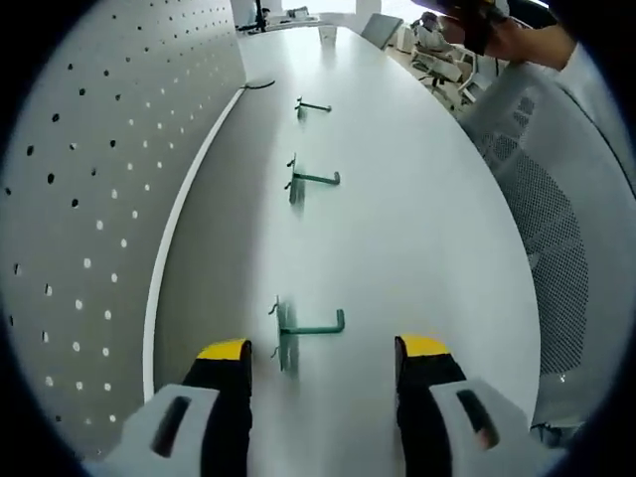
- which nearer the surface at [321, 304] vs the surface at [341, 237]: The surface at [321, 304].
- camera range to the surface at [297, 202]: 16.8 cm.
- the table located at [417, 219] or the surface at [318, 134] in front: The table located at [417, 219].
